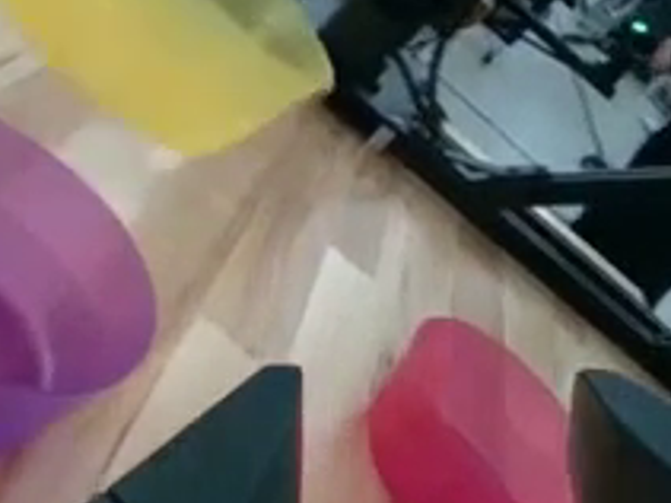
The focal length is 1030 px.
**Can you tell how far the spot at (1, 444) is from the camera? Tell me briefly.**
From the lens, the spot at (1, 444) is about 0.288 meters away.

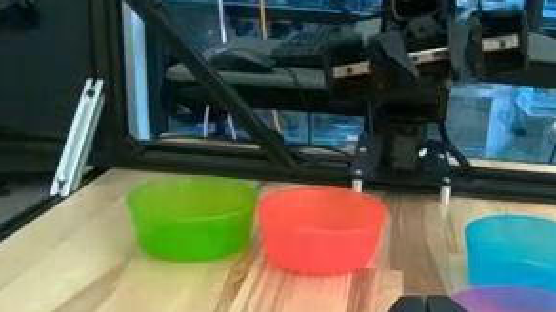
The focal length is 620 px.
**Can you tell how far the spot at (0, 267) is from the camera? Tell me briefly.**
From the lens, the spot at (0, 267) is about 0.532 meters away.

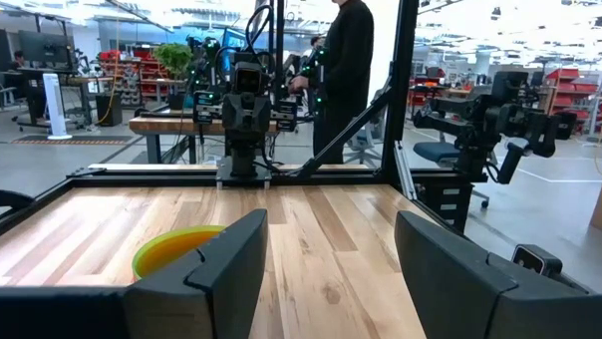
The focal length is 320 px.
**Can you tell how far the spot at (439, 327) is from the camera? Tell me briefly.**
From the lens, the spot at (439, 327) is about 0.078 meters away.

